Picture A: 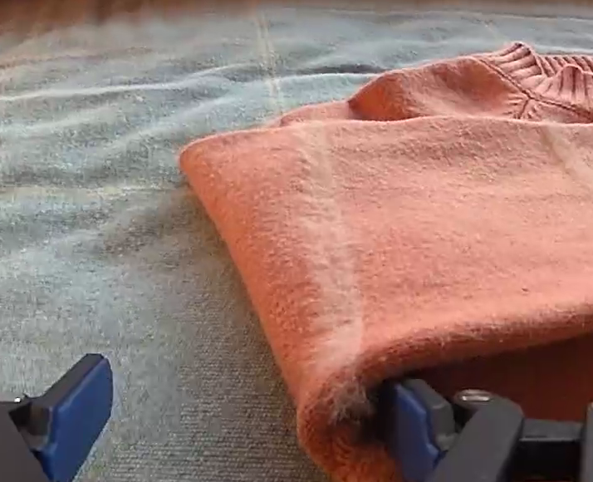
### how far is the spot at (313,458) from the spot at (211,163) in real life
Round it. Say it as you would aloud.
five inches

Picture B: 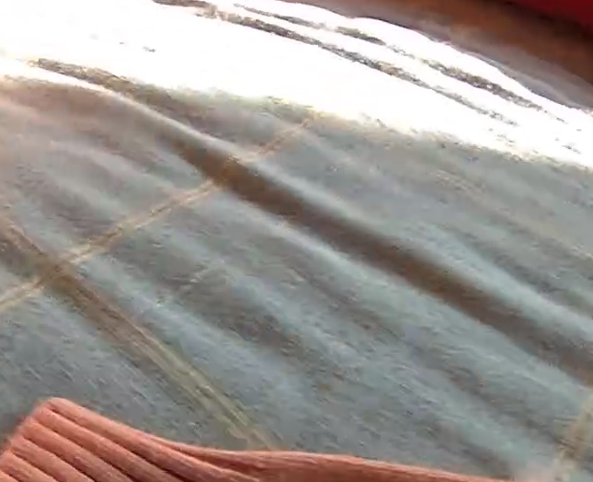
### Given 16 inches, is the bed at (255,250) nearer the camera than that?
yes

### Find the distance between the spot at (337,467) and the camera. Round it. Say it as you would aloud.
six inches

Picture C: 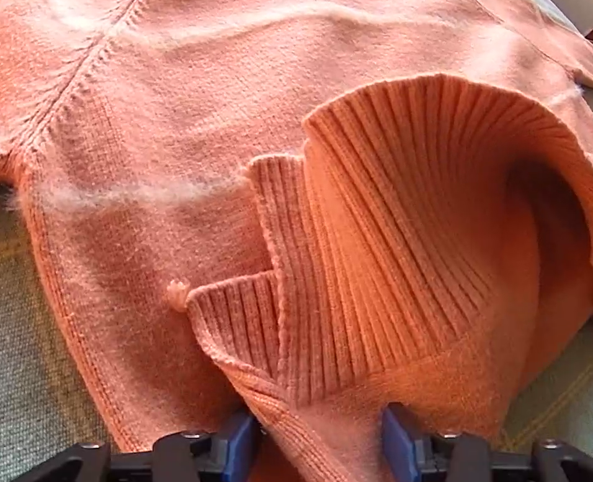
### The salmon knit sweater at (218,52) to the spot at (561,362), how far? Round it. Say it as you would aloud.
nine inches

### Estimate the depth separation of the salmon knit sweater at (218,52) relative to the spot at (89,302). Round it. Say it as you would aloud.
three inches

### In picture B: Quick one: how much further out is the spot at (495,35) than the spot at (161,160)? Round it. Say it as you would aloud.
seven inches

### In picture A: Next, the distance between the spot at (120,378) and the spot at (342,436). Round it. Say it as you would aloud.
three inches

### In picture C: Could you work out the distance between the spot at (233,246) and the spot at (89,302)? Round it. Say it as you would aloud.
two inches

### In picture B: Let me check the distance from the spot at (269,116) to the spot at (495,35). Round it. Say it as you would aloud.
eight inches

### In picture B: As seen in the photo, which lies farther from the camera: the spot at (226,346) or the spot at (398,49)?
the spot at (398,49)

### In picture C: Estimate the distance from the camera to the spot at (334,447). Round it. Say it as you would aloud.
five inches

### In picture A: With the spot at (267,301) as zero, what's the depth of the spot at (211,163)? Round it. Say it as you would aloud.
two inches

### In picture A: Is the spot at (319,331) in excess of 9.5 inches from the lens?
no

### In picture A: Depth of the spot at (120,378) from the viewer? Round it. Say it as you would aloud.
seven inches

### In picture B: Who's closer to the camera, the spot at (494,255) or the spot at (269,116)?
the spot at (494,255)

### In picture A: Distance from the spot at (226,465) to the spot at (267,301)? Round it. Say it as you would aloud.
two inches

